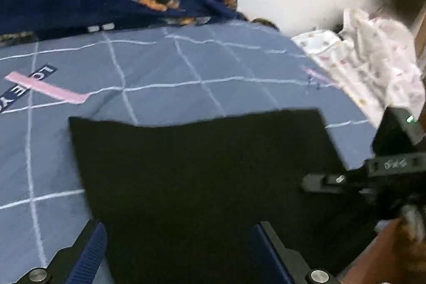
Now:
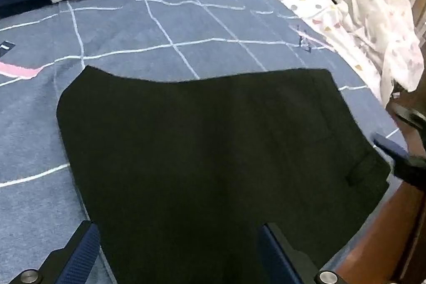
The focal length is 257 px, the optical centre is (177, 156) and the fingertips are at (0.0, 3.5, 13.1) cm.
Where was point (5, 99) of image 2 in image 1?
[54, 119]
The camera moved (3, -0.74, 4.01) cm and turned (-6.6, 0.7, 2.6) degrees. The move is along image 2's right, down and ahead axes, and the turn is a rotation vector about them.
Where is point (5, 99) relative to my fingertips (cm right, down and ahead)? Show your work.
In image 1: (54, 119)
Lens distortion: too large to triangulate
Estimated depth ≈ 20.9 cm
Right of the camera ≈ -17.1 cm
Down from the camera ≈ -5.7 cm
From the fingertips = (right, down, depth) - fingertips = (-17.1, -5.7, 20.9) - (0.0, 3.5, 13.1) = (-17.1, -9.2, 7.8) cm
Between the fingers? no
